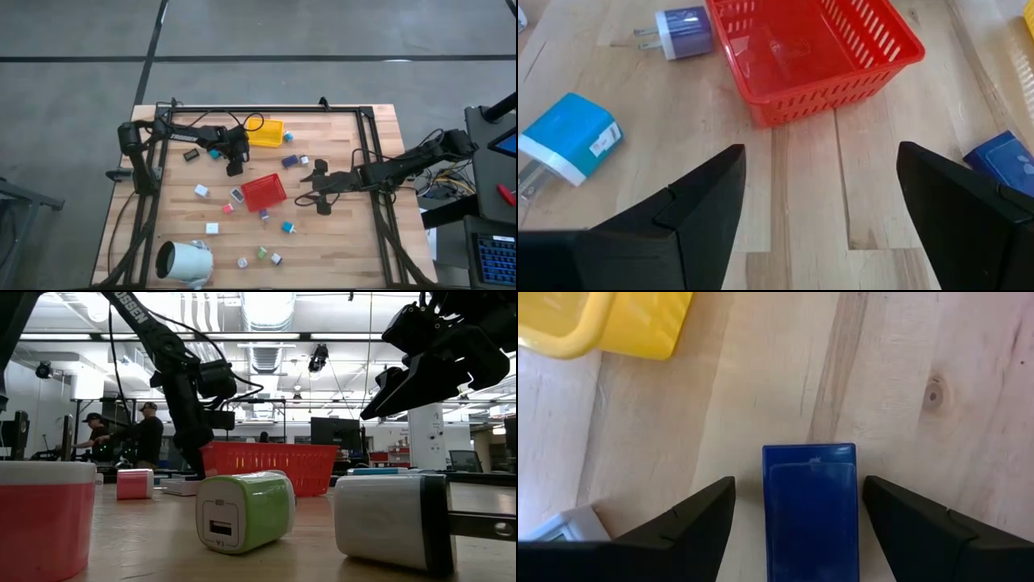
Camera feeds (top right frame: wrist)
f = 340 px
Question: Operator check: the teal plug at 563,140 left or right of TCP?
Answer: left

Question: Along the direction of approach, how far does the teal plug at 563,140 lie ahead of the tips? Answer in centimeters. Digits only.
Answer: 5.9

